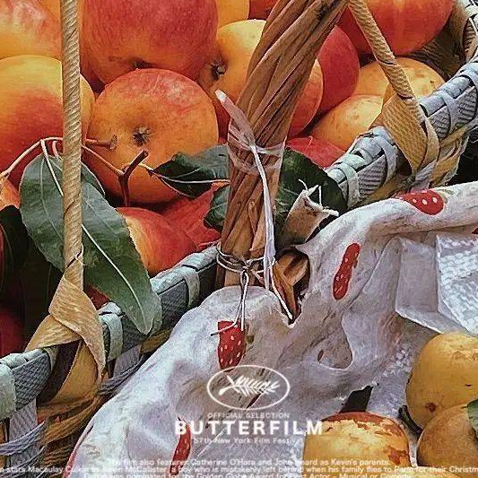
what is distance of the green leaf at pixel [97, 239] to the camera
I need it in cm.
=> 106.6
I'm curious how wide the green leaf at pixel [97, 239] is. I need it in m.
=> 0.039
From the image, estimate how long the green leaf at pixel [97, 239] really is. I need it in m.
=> 0.096
